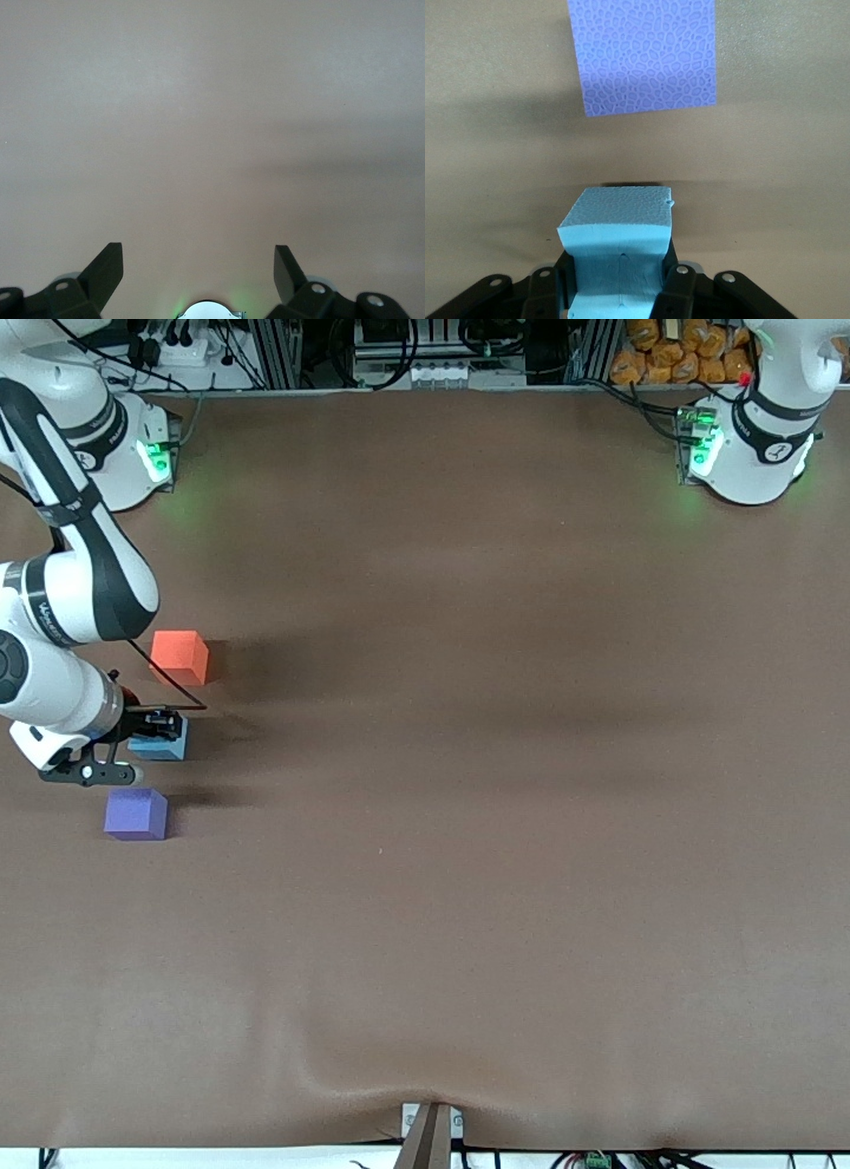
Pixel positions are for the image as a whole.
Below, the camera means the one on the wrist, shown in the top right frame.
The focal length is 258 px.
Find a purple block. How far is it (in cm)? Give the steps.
Location: (642, 54)
Opposite edges: (577, 58), (716, 55)
Size in the image = √((716 − 577)² + (58 − 55)²) = 139 px
Actual size ≈ 5.6 cm
Distance from the camera = focal length × actual size / size in the image = 258 × 5.6 / 139 = 10.4 cm
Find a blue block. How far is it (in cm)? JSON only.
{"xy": [616, 249], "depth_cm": 13.1}
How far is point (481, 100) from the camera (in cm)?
17.2
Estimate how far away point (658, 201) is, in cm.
15.5
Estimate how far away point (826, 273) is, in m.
0.199
